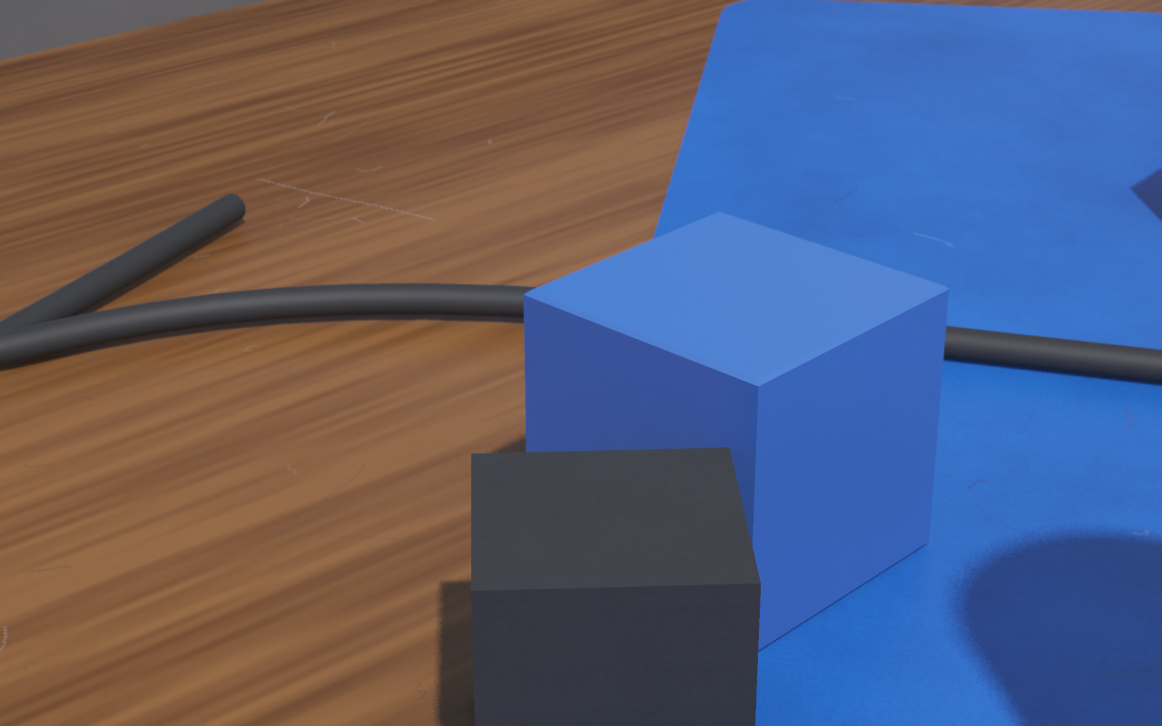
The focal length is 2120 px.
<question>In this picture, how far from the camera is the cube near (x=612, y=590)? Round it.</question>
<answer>roughly 0.28 metres</answer>
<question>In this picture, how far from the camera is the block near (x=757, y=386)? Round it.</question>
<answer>roughly 0.31 metres</answer>
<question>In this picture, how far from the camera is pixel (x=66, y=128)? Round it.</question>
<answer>roughly 0.56 metres</answer>
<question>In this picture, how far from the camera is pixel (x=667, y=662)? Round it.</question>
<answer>roughly 0.28 metres</answer>
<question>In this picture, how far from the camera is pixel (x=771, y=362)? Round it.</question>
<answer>roughly 0.32 metres</answer>
